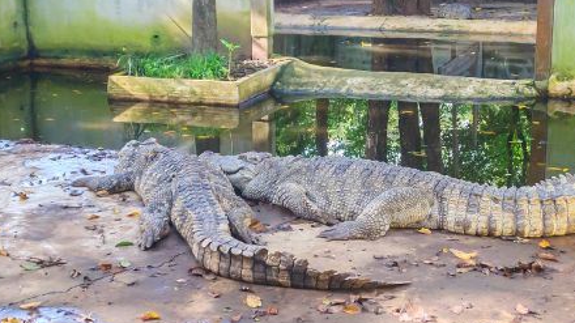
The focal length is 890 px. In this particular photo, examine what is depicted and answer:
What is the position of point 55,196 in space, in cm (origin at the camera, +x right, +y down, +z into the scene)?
(-179, 27, 679)

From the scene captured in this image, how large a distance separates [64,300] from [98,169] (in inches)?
113

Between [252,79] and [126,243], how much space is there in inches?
220

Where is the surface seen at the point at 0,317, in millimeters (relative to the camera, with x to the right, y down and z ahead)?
(-1522, 825, 4650)

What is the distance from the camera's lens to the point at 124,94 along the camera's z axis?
1144 cm

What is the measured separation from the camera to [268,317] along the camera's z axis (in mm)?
4691

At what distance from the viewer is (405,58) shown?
1390cm

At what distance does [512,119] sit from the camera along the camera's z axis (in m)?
10.0

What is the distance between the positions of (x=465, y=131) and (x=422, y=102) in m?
1.33

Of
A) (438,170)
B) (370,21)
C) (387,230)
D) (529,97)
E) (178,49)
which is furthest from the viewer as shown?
(370,21)

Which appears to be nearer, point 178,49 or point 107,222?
point 107,222

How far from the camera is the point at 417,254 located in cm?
560

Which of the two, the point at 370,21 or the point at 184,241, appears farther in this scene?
the point at 370,21

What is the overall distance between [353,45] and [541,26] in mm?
4950

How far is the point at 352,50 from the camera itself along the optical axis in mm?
14739

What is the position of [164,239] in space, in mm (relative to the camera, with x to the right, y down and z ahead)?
(-825, 523, 5890)

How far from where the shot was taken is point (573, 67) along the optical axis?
10.7m

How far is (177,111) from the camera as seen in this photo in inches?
425

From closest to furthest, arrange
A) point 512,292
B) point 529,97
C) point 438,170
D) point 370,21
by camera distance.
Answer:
point 512,292
point 438,170
point 529,97
point 370,21

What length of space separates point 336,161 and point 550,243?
5.33ft

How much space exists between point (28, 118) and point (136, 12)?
3.37 meters

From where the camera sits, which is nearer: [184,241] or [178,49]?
[184,241]

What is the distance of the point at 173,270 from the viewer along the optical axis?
17.6ft
